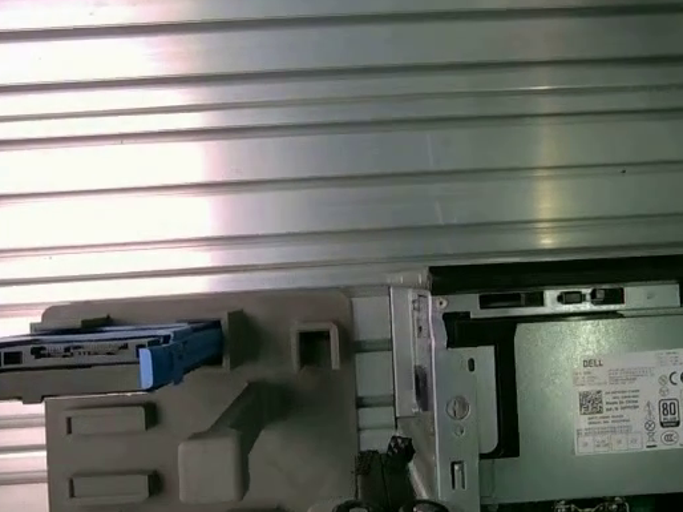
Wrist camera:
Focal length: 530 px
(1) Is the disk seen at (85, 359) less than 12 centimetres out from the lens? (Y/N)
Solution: N
